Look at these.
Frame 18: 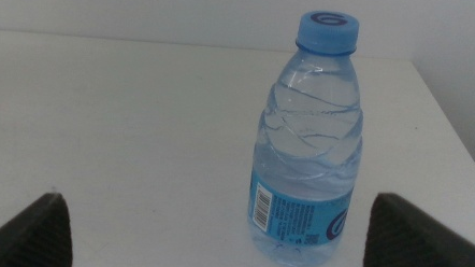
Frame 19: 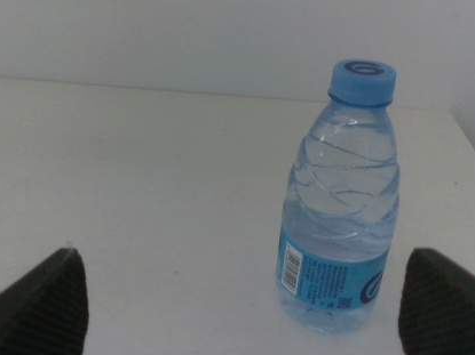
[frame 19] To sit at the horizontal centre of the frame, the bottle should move left.
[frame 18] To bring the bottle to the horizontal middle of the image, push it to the left.
